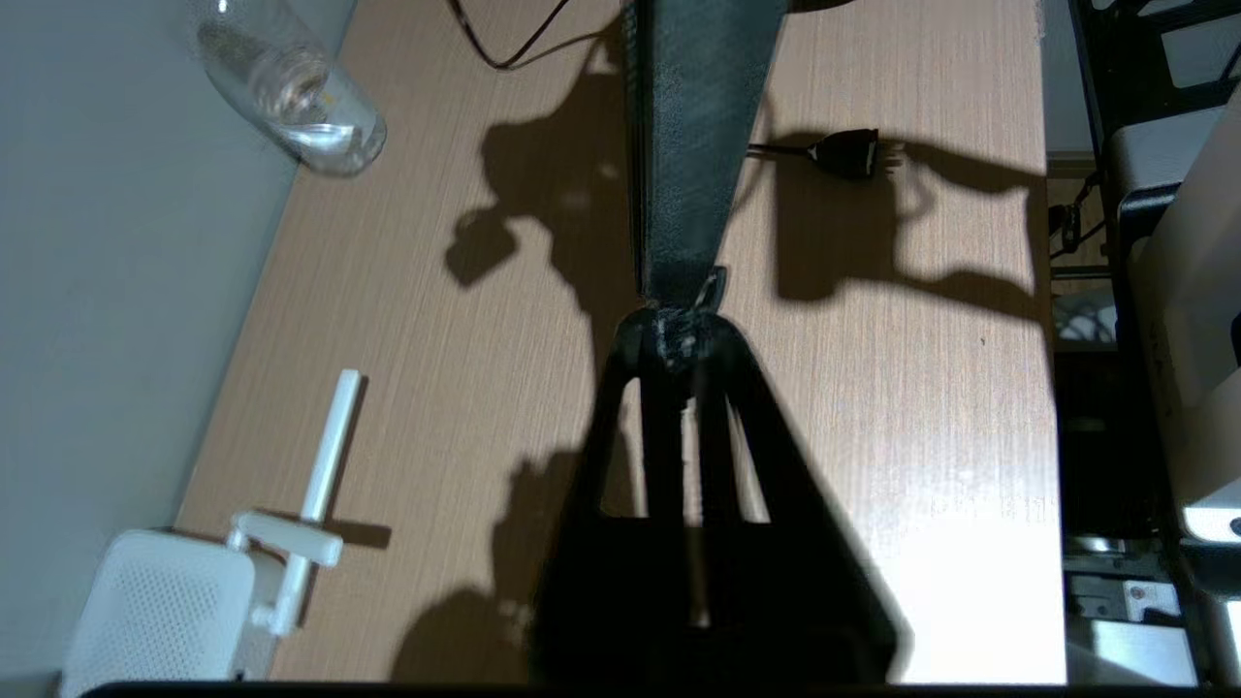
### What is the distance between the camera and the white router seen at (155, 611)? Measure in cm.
Around 32 cm.

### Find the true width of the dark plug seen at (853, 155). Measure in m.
I'd estimate 0.04 m.

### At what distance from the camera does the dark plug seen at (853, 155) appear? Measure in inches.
Roughly 14 in.

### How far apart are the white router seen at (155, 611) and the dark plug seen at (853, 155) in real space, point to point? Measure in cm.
Just about 44 cm.

